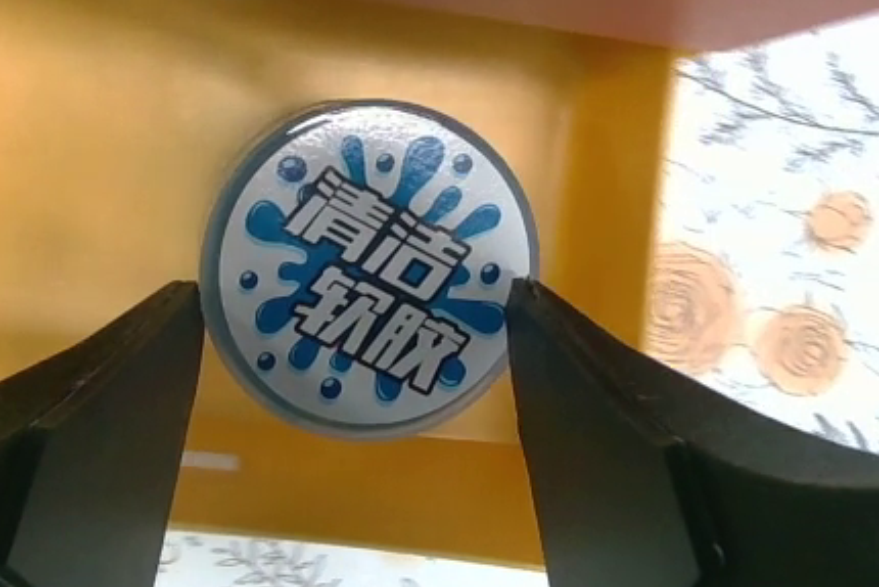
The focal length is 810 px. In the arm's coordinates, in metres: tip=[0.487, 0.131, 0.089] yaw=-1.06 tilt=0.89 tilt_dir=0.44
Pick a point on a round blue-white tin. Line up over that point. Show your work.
Round blue-white tin: at (371, 234)
Spot straight below the gripper: (353, 300)
Error right in the picture ~ 0.002 m
Error up in the picture ~ 0.012 m
Picture right, in the arm's axes = (cos(yaw), sin(yaw)) = (cos(-1.06), sin(-1.06)) = (0.489, -0.872)
Picture up, in the arm's axes = (-sin(yaw), cos(yaw)) = (0.872, 0.489)
Move = error right * picture right + error up * picture up = 0.002 * (0.489, -0.872) + 0.012 * (0.872, 0.489) = (0.011, 0.004) m
Goal = tip + move = (0.487, 0.131) + (0.011, 0.004) = (0.498, 0.135) m
Length of the move = sqrt(0.011**2 + 0.004**2) = 0.012 m
Already lined up (within 0.02 m)? 0.012 < 0.02, so yes
